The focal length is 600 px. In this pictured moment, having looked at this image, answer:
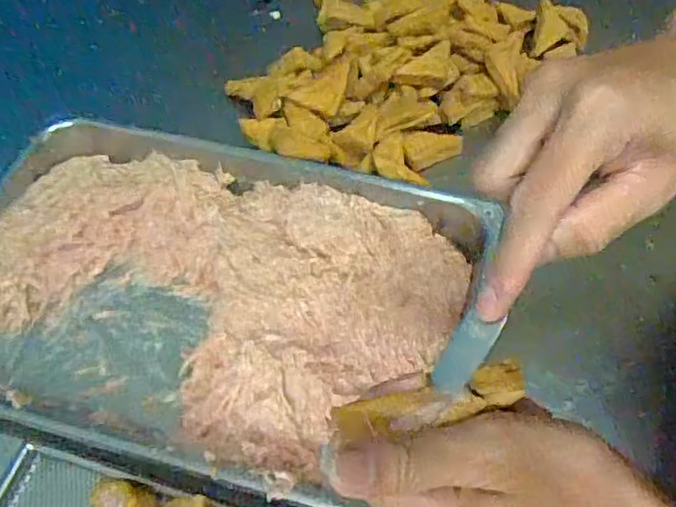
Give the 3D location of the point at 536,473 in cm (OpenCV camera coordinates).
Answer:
(7.5, 8.3, 22.8)

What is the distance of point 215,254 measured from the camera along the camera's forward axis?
64.6 centimetres

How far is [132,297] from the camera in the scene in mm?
669

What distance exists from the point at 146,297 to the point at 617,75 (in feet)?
1.815

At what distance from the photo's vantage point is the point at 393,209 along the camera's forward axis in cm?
64.9

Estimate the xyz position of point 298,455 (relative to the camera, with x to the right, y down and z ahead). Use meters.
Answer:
(-0.034, 0.176, 0.540)

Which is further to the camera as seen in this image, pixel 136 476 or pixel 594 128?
pixel 136 476

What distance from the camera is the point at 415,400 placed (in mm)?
256

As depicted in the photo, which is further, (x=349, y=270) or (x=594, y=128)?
(x=349, y=270)

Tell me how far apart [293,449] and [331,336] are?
0.112m

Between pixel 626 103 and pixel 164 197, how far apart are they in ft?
1.800

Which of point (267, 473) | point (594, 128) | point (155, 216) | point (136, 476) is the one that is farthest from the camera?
point (155, 216)

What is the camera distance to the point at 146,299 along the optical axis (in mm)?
666

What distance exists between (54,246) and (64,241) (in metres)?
0.011

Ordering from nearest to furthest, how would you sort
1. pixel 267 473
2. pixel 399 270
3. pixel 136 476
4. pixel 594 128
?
pixel 594 128
pixel 267 473
pixel 136 476
pixel 399 270

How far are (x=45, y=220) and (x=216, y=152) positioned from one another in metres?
0.195

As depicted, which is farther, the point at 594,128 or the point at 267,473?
the point at 267,473

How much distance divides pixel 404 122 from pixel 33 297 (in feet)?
1.469

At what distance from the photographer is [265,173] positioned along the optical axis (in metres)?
0.687

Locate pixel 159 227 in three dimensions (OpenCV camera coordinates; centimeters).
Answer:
(-19.6, -3.0, 67.9)

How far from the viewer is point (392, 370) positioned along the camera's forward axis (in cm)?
58.9

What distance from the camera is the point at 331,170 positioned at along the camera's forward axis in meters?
0.664

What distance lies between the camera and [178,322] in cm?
65.1
